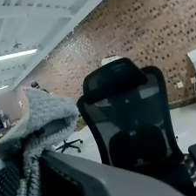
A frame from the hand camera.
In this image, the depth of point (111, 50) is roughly 2.88 meters.
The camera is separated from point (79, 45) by 3.17 meters.
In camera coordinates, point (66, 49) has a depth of 3.38 meters.
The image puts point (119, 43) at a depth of 2.75 meters.
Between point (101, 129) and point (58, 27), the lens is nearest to point (101, 129).
